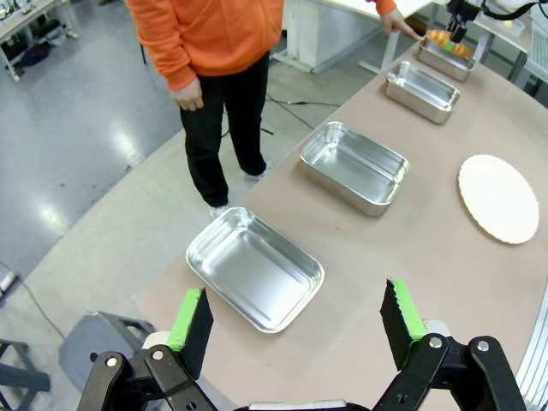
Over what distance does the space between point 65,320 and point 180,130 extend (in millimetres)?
1363

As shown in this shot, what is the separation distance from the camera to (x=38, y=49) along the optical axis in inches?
109.18

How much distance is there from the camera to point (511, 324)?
16.28 inches

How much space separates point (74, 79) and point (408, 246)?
3205 mm

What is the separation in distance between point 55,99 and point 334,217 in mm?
2946

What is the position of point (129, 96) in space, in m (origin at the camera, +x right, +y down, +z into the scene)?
(-1.142, -0.902, 2.169)

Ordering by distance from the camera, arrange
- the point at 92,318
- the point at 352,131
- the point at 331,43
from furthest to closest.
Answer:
the point at 331,43
the point at 92,318
the point at 352,131

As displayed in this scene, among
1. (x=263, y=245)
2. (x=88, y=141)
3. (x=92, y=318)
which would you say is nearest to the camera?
(x=263, y=245)

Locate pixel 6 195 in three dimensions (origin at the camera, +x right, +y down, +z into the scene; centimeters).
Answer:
(-201.1, -10.9, 170.7)

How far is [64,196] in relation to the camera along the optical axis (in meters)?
1.701

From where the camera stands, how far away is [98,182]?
174.8cm

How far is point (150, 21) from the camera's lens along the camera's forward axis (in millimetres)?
582

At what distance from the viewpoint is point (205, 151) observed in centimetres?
118.4

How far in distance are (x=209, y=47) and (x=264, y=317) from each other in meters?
0.686

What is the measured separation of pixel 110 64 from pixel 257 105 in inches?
85.92

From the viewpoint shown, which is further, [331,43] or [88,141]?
[331,43]

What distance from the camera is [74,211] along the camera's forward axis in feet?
5.397

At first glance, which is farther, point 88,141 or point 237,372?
point 88,141

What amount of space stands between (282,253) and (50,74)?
11.756ft

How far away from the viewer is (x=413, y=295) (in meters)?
0.457

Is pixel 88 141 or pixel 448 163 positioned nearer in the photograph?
pixel 448 163

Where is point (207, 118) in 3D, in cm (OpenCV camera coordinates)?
(-22.8, -31.5, 102.3)

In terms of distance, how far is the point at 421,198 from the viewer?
552 mm
